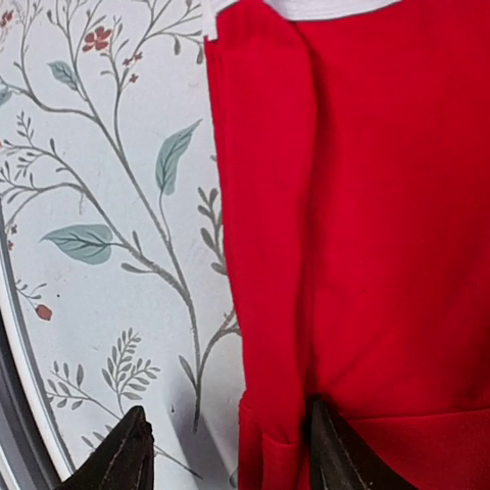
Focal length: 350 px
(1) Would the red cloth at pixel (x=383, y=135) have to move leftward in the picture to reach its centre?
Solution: Yes
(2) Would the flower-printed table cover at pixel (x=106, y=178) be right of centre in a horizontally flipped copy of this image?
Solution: Yes
